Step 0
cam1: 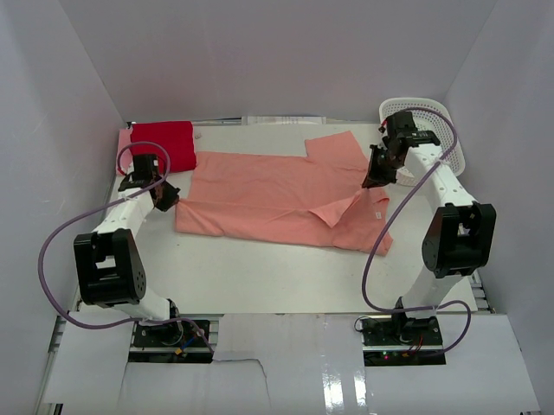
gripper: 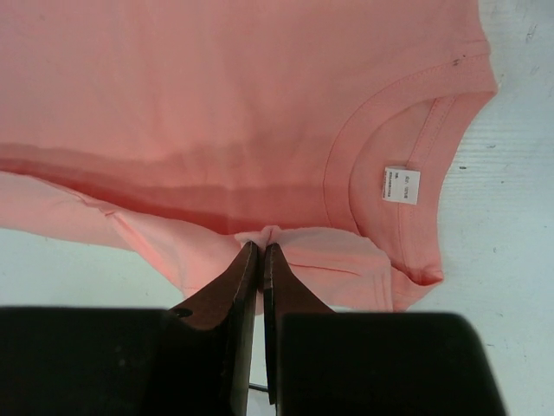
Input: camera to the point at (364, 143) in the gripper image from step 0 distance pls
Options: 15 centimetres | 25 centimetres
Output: 25 centimetres
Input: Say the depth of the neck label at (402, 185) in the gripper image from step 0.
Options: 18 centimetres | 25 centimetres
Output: 25 centimetres
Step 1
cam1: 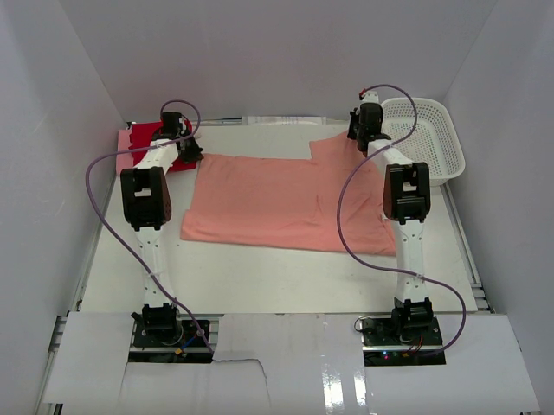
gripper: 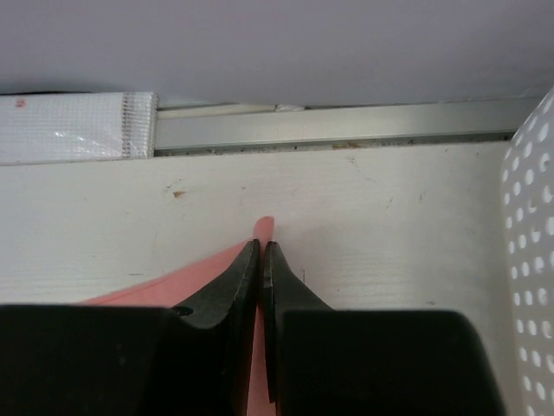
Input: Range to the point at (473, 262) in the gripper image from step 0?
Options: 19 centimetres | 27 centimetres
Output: 27 centimetres
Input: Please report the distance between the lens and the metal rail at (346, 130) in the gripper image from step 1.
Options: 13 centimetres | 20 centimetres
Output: 20 centimetres
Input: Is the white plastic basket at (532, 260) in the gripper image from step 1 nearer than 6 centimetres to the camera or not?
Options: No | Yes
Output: No
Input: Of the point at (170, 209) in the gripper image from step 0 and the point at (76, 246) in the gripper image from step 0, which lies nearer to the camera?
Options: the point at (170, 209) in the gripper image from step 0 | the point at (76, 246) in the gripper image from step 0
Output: the point at (170, 209) in the gripper image from step 0
